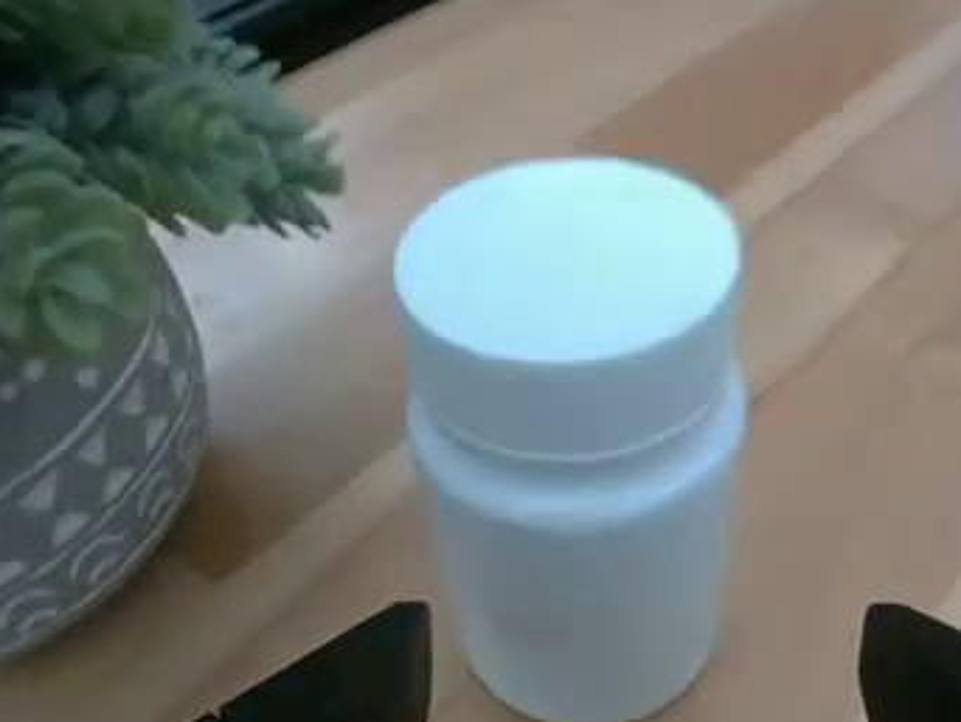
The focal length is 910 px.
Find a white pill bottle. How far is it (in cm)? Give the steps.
Pixel: (569, 259)
Opposite edges: (415, 449), (744, 436)
Span in pixels = sqrt((744 - 415)^2 + (449 - 436)^2) = 329 px
Physical span: about 3.8 cm
Distance = focal length * physical span / span in pixels = 910 * 3.8 / 329 = 10.5 cm
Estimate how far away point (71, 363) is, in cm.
12.2
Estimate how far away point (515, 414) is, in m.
0.092
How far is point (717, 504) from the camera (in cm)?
11.0
